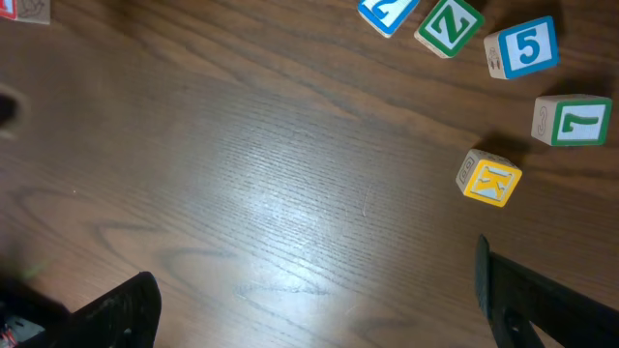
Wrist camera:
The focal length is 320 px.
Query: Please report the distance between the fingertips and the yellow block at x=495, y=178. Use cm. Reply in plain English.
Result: The Euclidean distance from the gripper fingertips to the yellow block at x=495, y=178 is 18.9 centimetres.
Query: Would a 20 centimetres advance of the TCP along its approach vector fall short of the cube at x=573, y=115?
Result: No
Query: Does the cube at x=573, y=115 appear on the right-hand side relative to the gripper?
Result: Yes
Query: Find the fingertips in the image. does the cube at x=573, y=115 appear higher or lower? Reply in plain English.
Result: The cube at x=573, y=115 is higher in the image.
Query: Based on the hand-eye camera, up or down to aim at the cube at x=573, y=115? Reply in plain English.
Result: To aim directly at the cube at x=573, y=115, the end effector must shift, in its own camera frame, up.
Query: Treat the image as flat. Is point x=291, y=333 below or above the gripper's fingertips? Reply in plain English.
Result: Point x=291, y=333 appears below the gripper's fingertips in the image.
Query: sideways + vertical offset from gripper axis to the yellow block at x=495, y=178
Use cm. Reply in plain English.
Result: To line the gripper up with the yellow block at x=495, y=178 in its own frame, it should move 13.5 centimetres to the right and 2.5 centimetres down.
